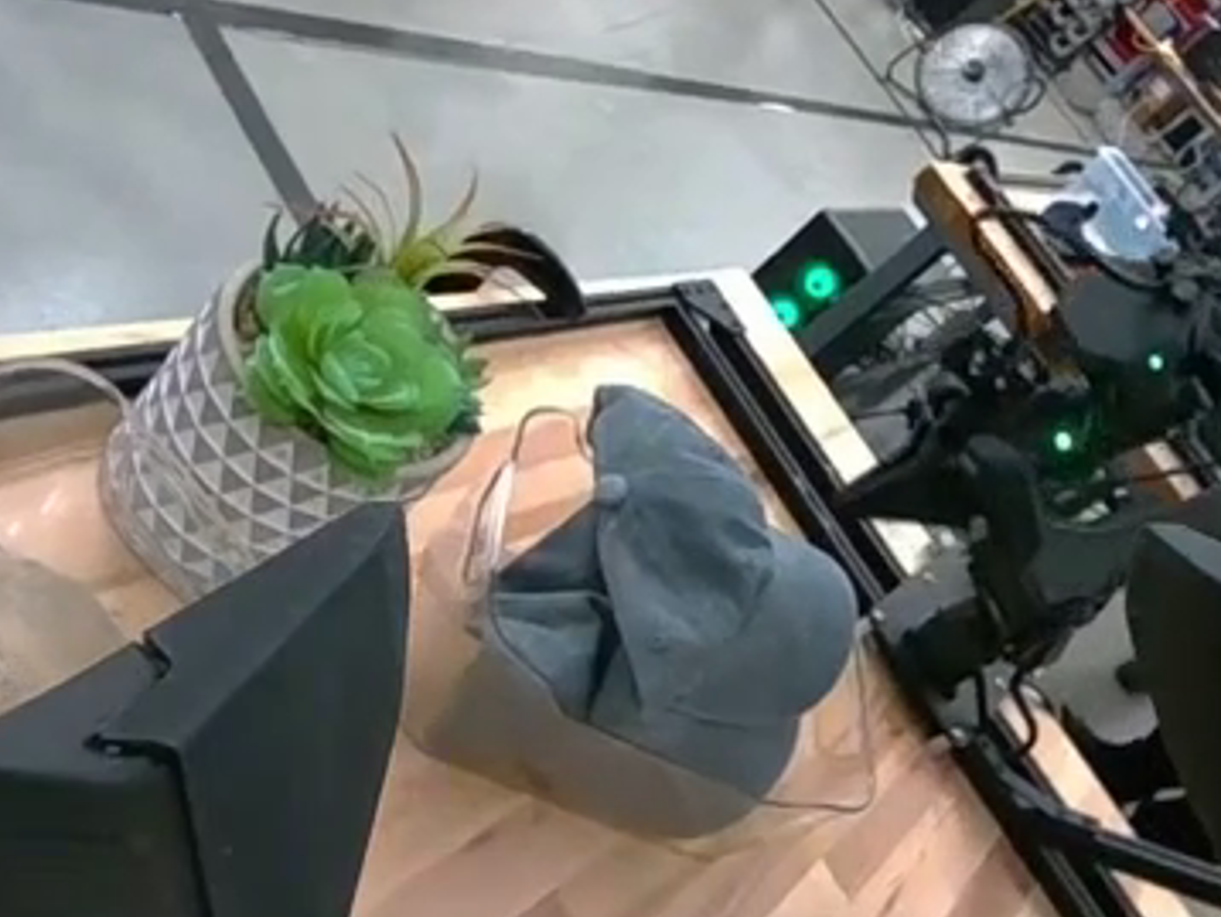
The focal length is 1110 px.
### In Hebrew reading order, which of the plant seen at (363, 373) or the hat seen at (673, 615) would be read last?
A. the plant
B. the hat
A

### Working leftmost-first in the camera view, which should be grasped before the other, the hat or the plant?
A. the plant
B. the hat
A

